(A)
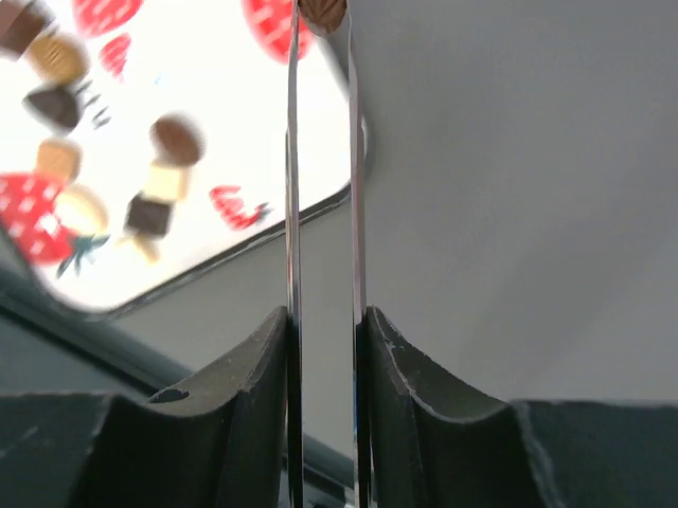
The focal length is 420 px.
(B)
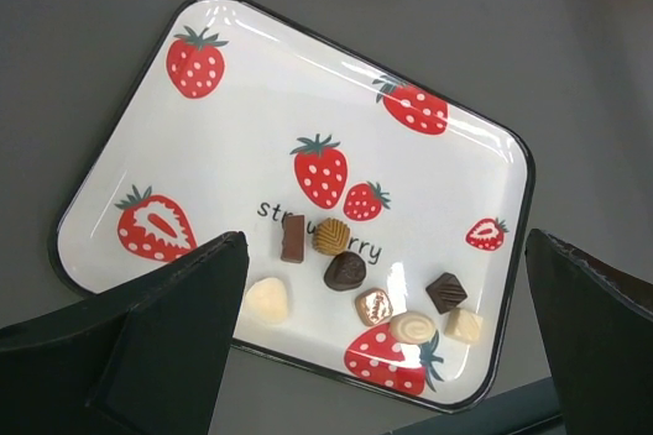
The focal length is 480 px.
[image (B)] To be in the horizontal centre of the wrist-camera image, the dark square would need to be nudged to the left.
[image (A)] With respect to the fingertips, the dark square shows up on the left side of the frame.
